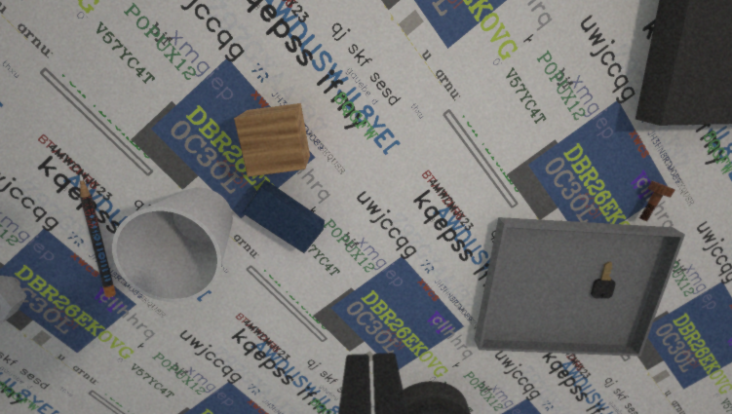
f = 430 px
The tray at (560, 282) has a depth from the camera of 422 mm.
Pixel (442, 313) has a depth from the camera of 433 mm.
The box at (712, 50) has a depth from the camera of 320 mm.
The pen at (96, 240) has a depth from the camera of 382 mm.
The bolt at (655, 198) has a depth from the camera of 384 mm.
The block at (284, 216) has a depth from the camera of 364 mm.
